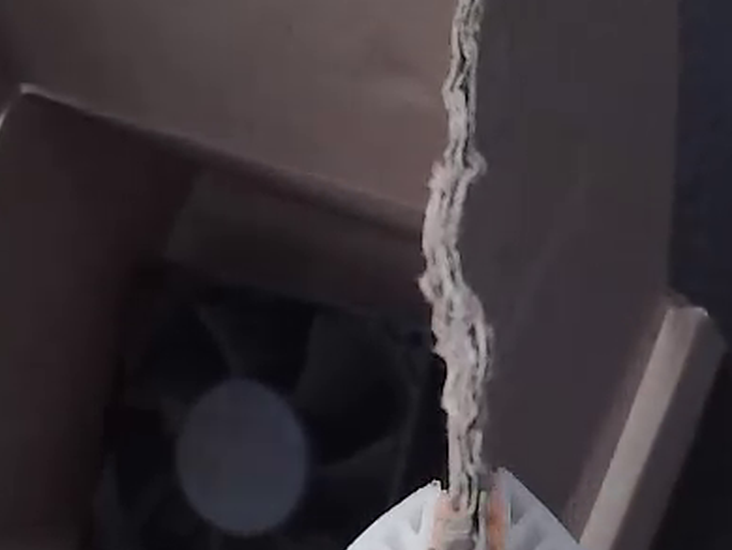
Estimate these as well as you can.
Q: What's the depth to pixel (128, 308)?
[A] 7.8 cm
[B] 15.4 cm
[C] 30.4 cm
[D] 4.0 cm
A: C
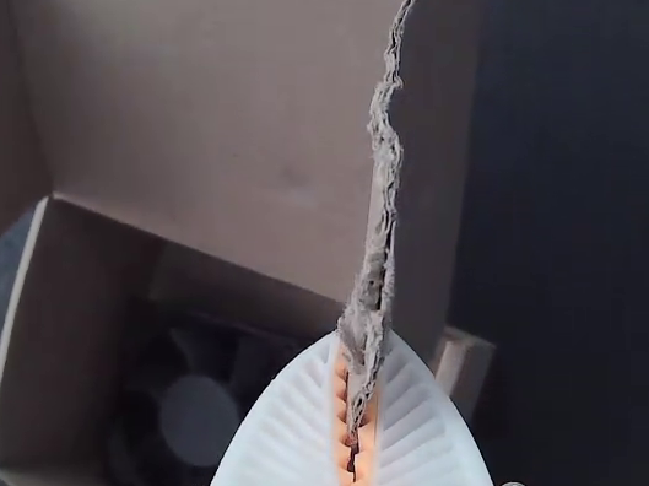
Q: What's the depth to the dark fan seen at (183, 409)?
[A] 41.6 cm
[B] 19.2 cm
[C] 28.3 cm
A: C
